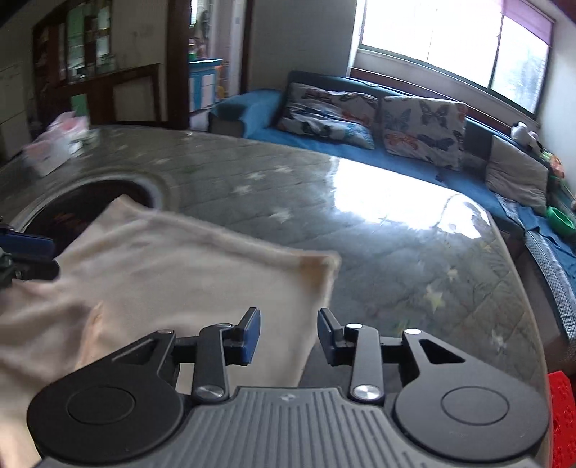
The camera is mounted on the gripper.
**What's the camera depth reading for the spot at (446, 219) (centimeters)? Number only.**
36.2

**Which is nearest the camera out of the spot at (486, 279) and the spot at (252, 305)?**
spot at (252, 305)

**How much distance separates the camera from the spot at (82, 234) (centimeters)? Number only.**
25.8

**Taking depth into account, what's the distance between the spot at (296, 63) and the spot at (446, 219) (centimeters)? Number only.**
190.0

